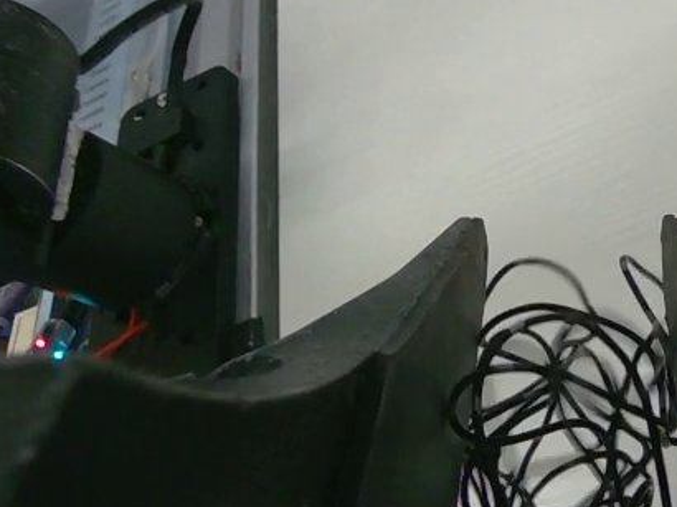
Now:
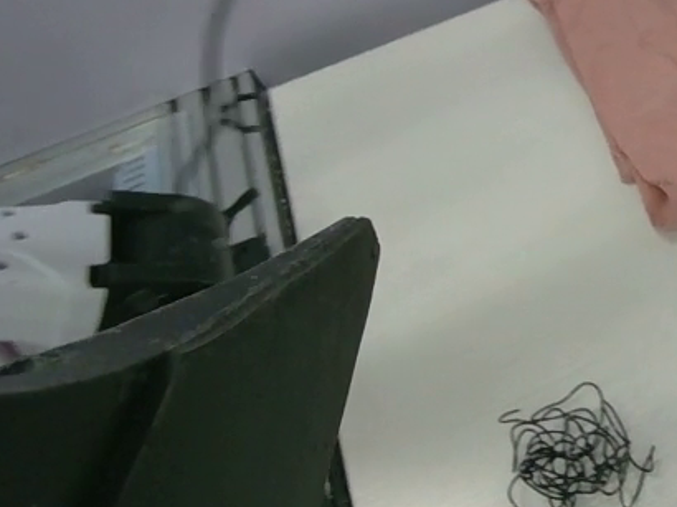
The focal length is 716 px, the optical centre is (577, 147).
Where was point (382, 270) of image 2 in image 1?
[368, 120]
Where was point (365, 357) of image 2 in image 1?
[332, 258]
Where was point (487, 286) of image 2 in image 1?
[523, 154]
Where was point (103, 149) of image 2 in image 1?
out of view
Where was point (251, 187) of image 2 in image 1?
out of view
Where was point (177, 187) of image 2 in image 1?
out of view
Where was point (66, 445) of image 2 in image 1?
on the gripper
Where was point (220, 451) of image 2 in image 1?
on the gripper
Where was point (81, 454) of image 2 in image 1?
on the gripper
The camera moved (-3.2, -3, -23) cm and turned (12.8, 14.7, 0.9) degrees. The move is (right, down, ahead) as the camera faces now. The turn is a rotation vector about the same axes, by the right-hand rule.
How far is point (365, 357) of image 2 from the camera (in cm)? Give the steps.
Same point in image 1: (332, 258)
Lens distortion: small
Without the rotation = (332, 258) rotated by (-12.8, -14.7, -0.9) degrees = (77, 467)
Parallax in x = 77 - 365 = -288 px
Pixels from centre = 77 - 577 = -500 px
Depth = (focal length * move right - pixels from centre * move ahead) / parallax = (716 * (-3.2) - (-500) * (-23)) / (-288) = (-2291.2 - 11500) / (-288) = -13791.2 / (-288) = 47.9 cm
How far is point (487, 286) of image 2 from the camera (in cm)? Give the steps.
Same point in image 1: (523, 154)
Lens distortion: small
Without the rotation = (523, 154) rotated by (-12.8, -14.7, -0.9) degrees = (326, 325)
Parallax in x = 326 - 487 = -161 px
Pixels from centre = 326 - 577 = -251 px
Depth = (focal length * move right - pixels from centre * move ahead) / parallax = (716 * (-3.2) - (-251) * (-23)) / (-161) = (-2291.2 - 5773) / (-161) = -8064.2 / (-161) = 50.1 cm
